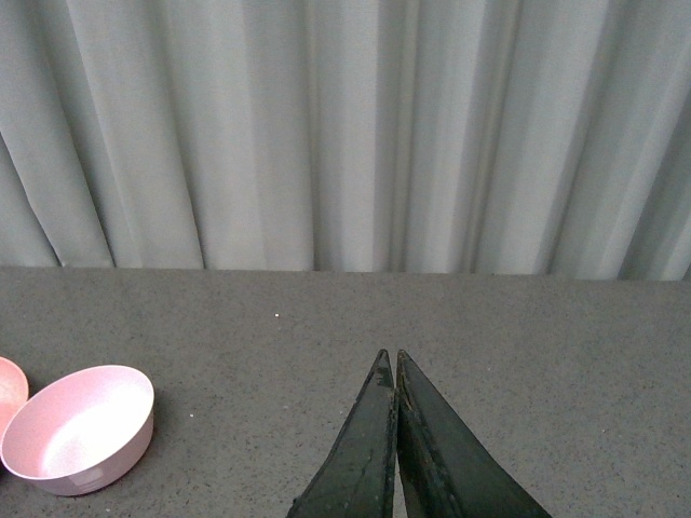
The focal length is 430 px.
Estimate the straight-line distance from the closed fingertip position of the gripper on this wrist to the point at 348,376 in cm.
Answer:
40.4

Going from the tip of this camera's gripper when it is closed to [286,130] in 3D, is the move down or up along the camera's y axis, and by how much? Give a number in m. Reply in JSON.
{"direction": "up", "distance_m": 0.200}

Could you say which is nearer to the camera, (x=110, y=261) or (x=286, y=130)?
(x=286, y=130)

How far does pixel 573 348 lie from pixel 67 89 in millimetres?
730

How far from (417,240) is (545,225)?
0.195 metres

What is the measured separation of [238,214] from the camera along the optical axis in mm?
639

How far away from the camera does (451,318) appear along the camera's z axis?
1.921ft

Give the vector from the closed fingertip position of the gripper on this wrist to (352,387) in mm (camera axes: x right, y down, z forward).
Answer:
(-1, 114, 374)

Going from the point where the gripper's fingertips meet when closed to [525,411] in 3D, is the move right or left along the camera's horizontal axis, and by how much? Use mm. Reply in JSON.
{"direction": "right", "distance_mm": 180}

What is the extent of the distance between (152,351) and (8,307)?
0.849ft

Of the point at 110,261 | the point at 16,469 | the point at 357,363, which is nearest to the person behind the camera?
the point at 16,469

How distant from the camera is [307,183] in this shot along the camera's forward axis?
62.0cm

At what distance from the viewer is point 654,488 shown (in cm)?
37.6

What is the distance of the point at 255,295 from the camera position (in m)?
0.632

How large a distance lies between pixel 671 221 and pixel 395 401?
749 mm

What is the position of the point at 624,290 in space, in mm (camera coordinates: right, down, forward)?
(423, 41, 648)

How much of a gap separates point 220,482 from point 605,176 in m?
0.641

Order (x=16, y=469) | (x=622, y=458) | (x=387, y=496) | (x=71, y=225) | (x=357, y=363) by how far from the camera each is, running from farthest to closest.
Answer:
(x=71, y=225), (x=357, y=363), (x=622, y=458), (x=16, y=469), (x=387, y=496)

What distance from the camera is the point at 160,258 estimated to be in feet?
2.234

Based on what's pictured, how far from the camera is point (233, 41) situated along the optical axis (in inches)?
19.83

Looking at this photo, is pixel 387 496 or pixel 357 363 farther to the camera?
pixel 357 363

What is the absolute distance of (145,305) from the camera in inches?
23.92

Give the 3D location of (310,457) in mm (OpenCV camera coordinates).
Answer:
(-33, 180, 400)

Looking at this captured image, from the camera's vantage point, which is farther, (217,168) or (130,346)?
(217,168)

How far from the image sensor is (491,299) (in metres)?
0.626

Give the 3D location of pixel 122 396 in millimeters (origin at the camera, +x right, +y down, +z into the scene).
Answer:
(-227, 135, 433)

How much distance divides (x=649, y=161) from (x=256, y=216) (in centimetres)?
55.6
